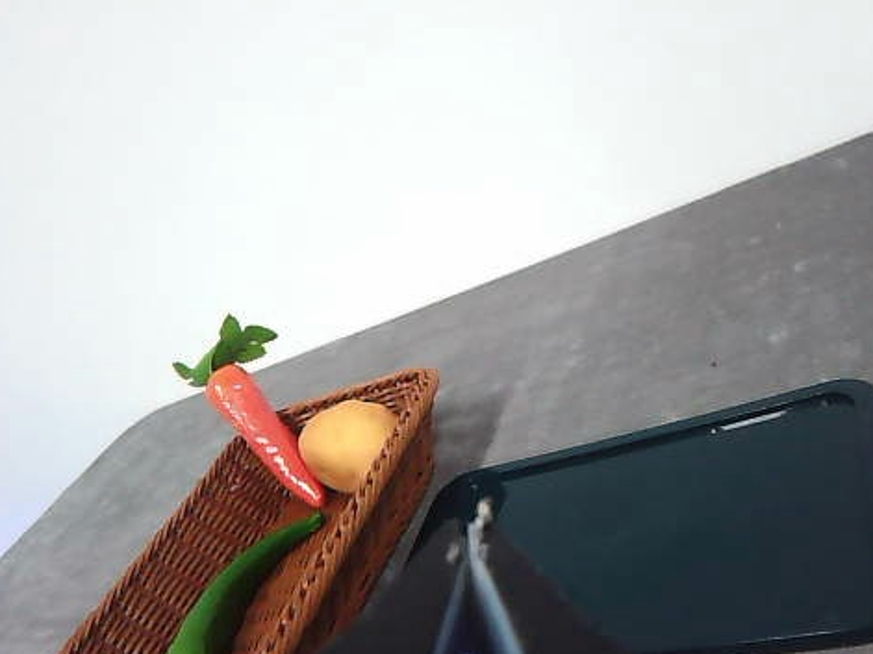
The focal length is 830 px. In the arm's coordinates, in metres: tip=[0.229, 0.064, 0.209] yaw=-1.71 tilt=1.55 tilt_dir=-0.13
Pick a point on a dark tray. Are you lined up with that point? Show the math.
Dark tray: pixel (733, 543)
Where the gripper would land if lowered vertically: below the picture
Gap right in the picture ≈ 0.048 m
Gap up in the picture ≈ 0.223 m
Picture right, in the arm's axes = (cos(yaw), sin(yaw)) = (cos(-1.71), sin(-1.71)) = (-0.139, -0.990)
Picture up, in the arm's axes = (-sin(yaw), cos(yaw)) = (0.990, -0.139)
Move = gap right * picture right + gap up * picture up = 0.048 * (-0.139, -0.990) + 0.223 * (0.990, -0.139) = (0.214, -0.079) m
Goal = tip + move = (0.229, 0.064) + (0.214, -0.079) = (0.443, -0.015) m
Length of the move = sqrt(0.214^2 + (-0.079)^2) = 0.228 m
Lined up (within 0.02 m)? 0.228 >= 0.02, so no
